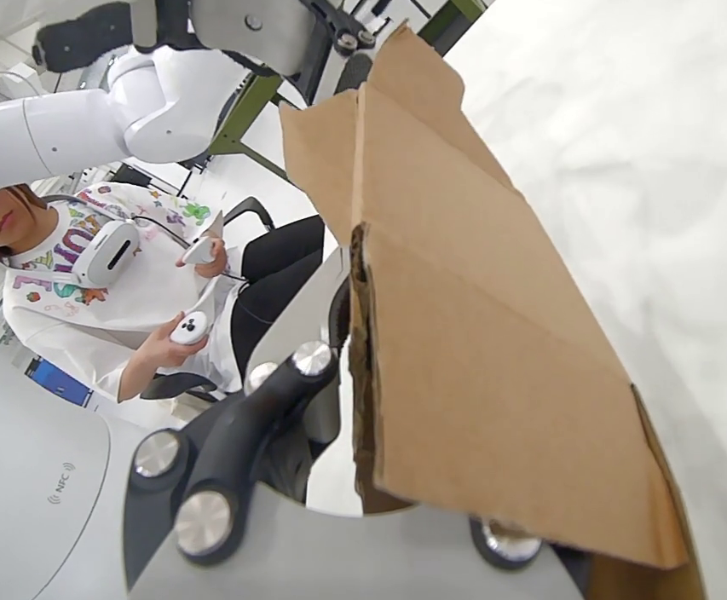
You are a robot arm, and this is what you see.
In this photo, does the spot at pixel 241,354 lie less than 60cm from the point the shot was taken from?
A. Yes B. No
B

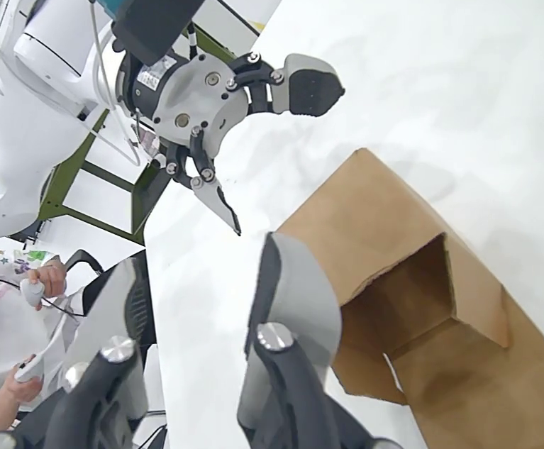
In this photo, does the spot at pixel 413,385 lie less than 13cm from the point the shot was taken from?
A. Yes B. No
B

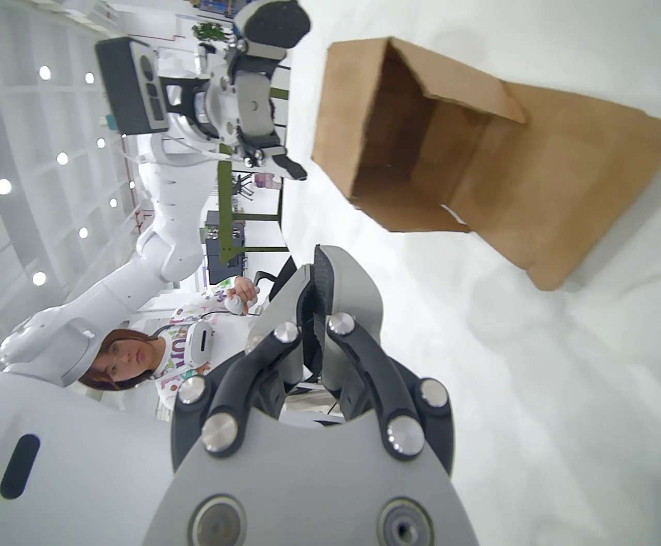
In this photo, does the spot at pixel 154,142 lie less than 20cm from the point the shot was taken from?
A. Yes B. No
B

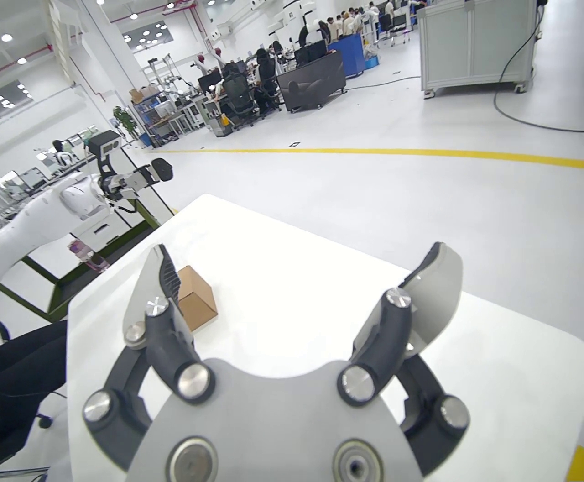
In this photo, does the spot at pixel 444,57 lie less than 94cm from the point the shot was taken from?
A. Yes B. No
B

